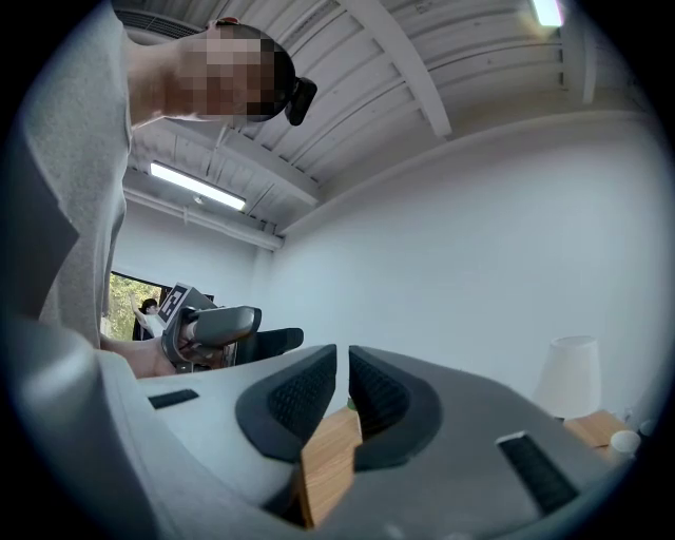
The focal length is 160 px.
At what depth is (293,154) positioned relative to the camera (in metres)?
1.677

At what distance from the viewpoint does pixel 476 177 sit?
0.901 meters

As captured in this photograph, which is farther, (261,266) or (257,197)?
(261,266)

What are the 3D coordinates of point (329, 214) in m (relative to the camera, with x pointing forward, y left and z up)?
(2.126, 0.121, 0.740)

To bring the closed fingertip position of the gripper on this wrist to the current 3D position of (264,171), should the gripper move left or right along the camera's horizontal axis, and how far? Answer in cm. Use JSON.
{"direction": "left", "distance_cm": 86.4}

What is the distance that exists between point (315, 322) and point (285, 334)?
172.1cm

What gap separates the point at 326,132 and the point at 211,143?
124.7 cm

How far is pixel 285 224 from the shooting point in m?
2.915

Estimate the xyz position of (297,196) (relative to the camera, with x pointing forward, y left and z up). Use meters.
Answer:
(2.060, 0.559, 0.991)

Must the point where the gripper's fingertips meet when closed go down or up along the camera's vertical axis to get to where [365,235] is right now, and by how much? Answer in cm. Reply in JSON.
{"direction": "up", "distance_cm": 38.5}

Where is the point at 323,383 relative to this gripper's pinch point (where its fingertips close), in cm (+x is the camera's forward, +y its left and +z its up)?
(-1.8, 0.3, -2.1)

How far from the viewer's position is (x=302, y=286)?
7.190 ft

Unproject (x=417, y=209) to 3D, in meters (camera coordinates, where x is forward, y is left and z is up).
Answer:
(1.234, -0.672, 0.503)

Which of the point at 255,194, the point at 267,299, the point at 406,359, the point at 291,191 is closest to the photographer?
the point at 406,359

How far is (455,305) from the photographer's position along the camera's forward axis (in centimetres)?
89.8

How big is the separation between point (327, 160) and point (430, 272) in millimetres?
1748

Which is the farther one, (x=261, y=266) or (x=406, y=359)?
(x=261, y=266)

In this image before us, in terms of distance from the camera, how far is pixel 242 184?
7.096 ft

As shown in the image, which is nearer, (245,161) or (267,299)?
(245,161)

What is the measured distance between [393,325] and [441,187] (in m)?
1.199

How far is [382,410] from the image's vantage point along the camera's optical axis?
0.209ft

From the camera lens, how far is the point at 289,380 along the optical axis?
0.062 m

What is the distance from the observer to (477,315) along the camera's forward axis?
783 millimetres

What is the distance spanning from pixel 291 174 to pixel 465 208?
192.9 centimetres

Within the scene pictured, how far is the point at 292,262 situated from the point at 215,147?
1880mm

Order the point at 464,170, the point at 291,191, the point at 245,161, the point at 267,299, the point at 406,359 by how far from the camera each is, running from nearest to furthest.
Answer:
1. the point at 406,359
2. the point at 464,170
3. the point at 245,161
4. the point at 291,191
5. the point at 267,299

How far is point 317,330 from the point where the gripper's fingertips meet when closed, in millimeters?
1794
